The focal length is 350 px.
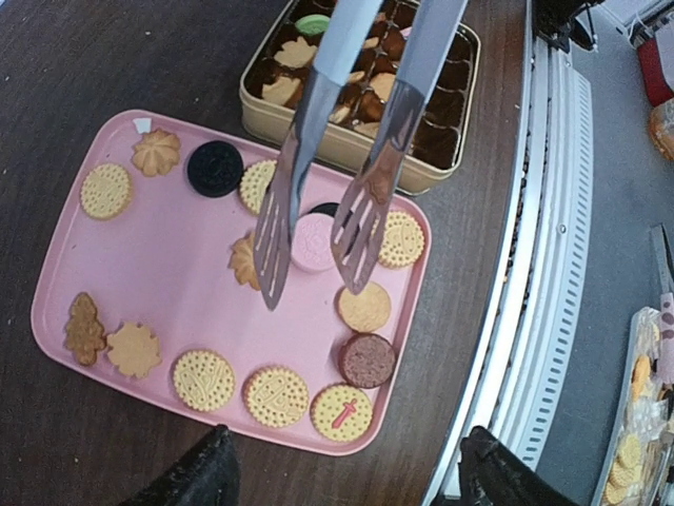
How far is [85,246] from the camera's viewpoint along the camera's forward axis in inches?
9.37

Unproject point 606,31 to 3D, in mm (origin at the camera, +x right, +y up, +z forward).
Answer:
(510, 458, 463)

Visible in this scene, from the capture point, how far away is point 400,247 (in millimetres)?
289

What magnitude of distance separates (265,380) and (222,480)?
183mm

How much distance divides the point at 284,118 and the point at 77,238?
0.198 metres

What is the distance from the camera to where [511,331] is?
1.048 feet

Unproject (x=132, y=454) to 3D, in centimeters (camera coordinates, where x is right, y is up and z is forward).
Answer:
(-17.8, -15.8, 22.8)

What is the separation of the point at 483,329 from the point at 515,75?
1.036ft

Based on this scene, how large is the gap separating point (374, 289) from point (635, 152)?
49.6 centimetres

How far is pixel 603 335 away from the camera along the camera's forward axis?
348 mm

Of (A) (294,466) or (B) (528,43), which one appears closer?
(A) (294,466)

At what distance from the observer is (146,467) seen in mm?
230

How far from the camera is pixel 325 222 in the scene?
0.269m

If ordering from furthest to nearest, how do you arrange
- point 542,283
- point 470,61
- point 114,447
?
point 542,283 > point 470,61 > point 114,447

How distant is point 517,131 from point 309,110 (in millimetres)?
338

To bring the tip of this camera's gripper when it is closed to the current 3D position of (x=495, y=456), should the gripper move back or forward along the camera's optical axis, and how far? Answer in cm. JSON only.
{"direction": "back", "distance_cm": 2.3}

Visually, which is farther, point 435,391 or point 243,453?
point 435,391

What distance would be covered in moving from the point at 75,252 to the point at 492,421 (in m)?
0.410

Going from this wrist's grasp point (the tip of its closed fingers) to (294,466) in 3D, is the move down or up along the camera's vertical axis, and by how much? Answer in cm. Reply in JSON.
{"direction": "down", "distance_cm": 11.4}

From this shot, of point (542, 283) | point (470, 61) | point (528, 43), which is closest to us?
point (470, 61)

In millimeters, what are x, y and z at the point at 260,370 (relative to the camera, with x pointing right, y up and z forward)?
(-65, -80, 254)

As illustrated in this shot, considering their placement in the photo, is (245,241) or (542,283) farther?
(542,283)

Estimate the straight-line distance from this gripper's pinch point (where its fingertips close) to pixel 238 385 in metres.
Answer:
0.187

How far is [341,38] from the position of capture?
94mm

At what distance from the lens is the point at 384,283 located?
0.956 ft

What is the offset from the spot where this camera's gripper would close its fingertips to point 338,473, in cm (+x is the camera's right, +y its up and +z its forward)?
(-0.8, -12.5, 17.3)

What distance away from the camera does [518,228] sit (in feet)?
1.105
